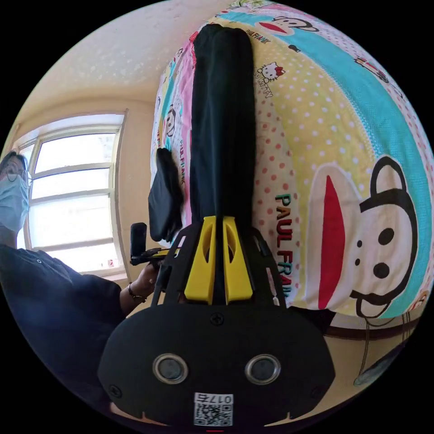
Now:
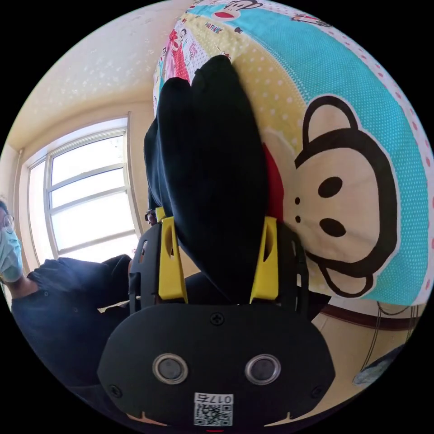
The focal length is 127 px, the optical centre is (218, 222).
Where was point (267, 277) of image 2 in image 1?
moved
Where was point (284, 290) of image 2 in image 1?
on the gripper
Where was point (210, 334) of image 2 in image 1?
on the gripper
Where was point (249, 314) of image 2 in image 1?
on the gripper
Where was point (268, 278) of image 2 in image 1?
moved
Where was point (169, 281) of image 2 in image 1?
moved
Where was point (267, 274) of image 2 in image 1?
moved
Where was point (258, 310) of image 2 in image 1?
on the gripper
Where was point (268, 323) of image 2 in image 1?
on the gripper
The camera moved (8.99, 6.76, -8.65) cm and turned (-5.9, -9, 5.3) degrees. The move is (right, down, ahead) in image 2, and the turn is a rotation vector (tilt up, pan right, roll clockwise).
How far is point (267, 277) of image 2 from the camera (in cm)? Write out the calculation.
In image 1: it moved, so can't triangulate
Depth by eye ≈ 6.7 cm
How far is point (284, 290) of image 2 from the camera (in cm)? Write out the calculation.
In image 1: it moves with the camera, so can't triangulate
Depth by eye ≈ 6.1 cm
